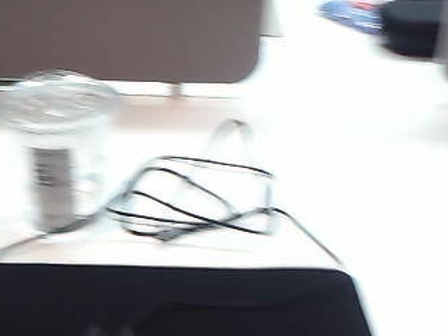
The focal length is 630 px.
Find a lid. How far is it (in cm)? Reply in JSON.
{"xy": [54, 102], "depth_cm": 47.2}
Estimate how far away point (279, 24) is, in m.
1.080
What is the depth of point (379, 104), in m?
0.747
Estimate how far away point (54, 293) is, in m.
0.425
